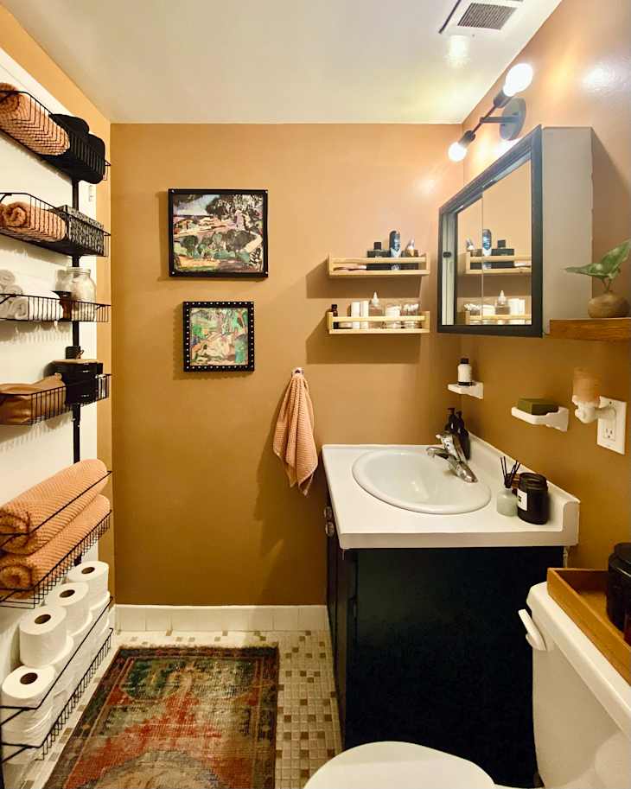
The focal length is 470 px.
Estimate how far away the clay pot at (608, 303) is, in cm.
113.3
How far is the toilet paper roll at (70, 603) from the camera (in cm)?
174.3
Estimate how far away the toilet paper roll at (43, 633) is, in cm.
155.3
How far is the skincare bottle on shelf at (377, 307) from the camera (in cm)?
225.3
